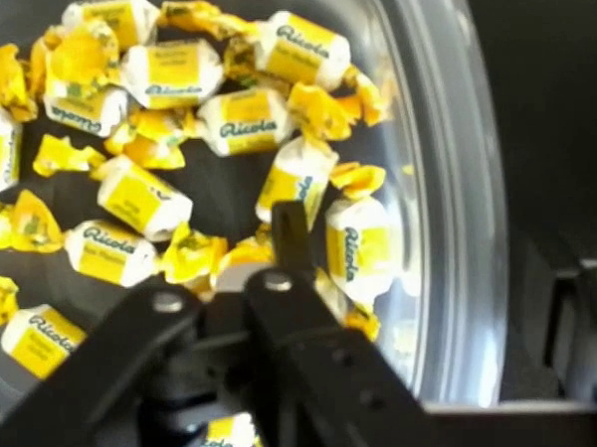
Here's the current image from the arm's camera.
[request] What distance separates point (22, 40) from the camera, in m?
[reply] 0.185 m.
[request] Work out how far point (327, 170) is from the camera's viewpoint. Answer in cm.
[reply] 17.7 cm.
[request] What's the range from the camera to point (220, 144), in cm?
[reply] 18.1 cm.
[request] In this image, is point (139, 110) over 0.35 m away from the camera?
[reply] No.
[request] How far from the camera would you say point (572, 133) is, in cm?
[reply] 19.1 cm.
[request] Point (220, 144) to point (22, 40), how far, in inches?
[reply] 2.3 in.
